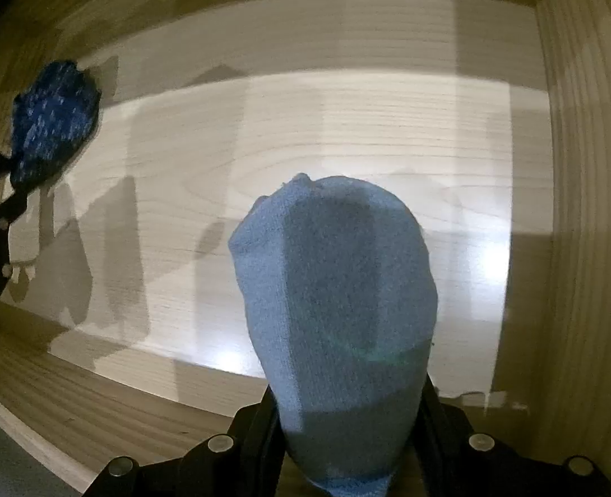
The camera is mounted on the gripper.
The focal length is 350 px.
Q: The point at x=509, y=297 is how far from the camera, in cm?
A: 12.3
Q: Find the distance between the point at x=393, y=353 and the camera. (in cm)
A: 7.9
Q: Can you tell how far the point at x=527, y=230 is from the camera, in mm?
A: 122
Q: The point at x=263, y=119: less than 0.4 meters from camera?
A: Yes
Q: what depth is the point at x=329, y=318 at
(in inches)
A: 3.1
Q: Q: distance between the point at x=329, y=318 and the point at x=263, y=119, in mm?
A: 117
